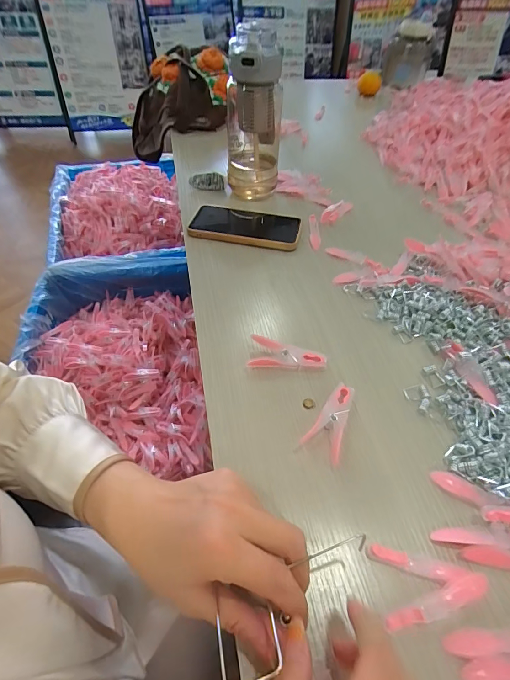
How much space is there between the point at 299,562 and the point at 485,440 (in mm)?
194

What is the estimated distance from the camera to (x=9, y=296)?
5.140ft

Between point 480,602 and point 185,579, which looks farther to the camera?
point 480,602

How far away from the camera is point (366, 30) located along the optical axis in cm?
198.5

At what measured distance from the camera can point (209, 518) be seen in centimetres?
21.4

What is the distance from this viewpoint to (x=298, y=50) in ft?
6.751

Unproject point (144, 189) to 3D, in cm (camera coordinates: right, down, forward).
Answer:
(-37.6, -51.1, 122.1)

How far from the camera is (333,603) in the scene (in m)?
0.238

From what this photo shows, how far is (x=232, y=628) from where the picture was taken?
207 mm

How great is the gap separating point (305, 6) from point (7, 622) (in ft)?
8.772

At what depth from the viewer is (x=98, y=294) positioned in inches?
40.35

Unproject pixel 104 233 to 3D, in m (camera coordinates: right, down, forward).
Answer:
(-0.466, -0.330, 1.114)

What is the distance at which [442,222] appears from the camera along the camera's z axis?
55.8 centimetres

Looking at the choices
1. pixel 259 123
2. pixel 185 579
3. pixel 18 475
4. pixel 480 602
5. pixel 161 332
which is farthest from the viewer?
pixel 161 332

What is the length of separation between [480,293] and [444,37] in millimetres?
2359

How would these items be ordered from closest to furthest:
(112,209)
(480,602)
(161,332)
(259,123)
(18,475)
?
1. (480,602)
2. (18,475)
3. (259,123)
4. (161,332)
5. (112,209)

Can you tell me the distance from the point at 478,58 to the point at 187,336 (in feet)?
8.307

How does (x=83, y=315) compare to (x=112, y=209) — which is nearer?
(x=83, y=315)

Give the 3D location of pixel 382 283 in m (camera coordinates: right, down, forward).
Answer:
(0.154, -0.069, 0.435)

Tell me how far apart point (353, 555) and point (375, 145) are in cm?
75.7

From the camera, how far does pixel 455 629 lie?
22.8 cm

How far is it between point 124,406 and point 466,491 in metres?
0.676

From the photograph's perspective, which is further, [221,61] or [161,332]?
[161,332]
